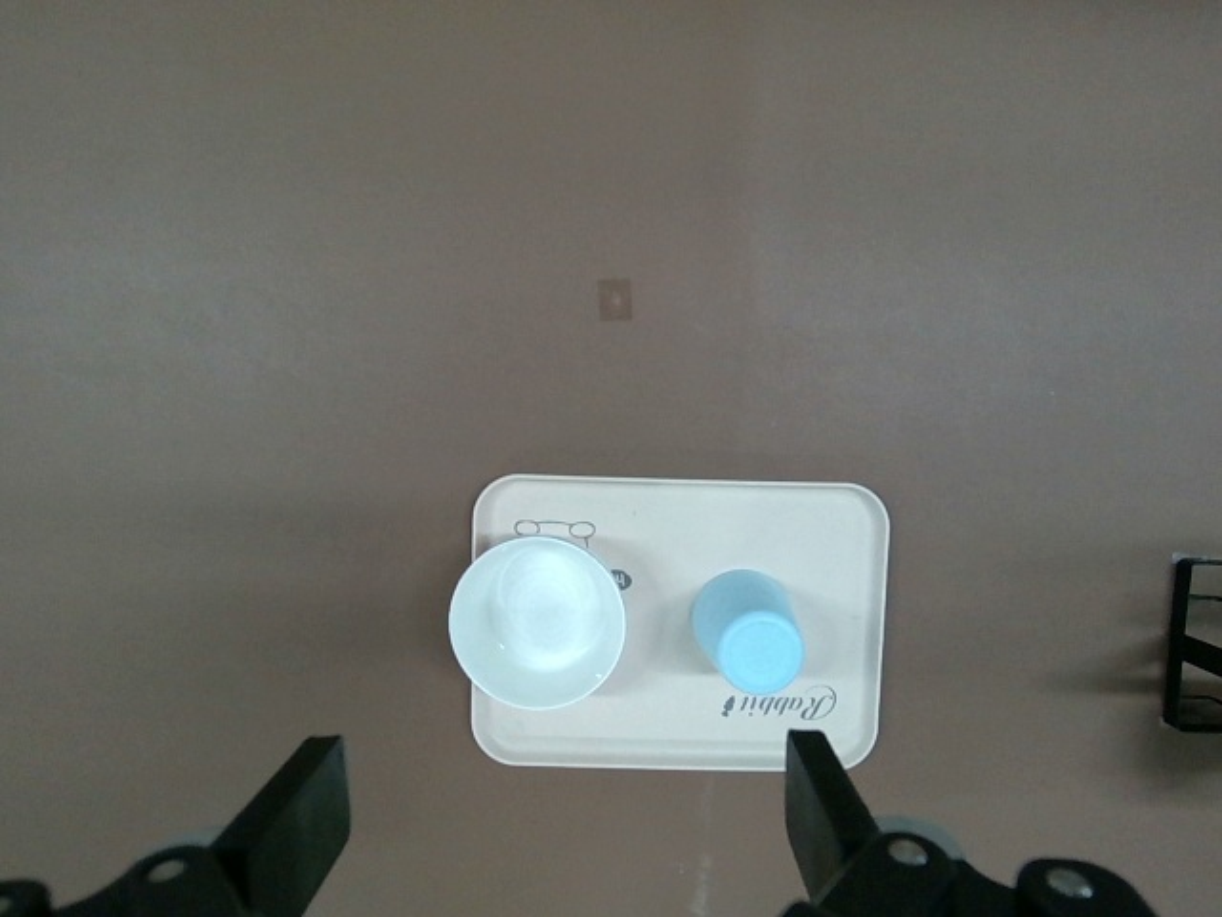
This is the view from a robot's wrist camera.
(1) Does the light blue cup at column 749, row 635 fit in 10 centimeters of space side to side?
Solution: yes
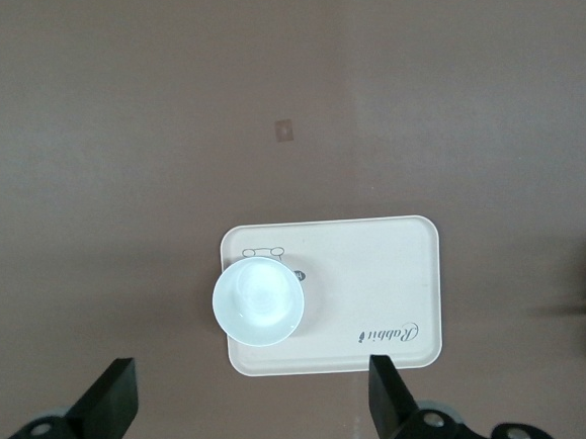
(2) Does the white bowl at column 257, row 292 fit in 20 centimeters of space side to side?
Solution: yes
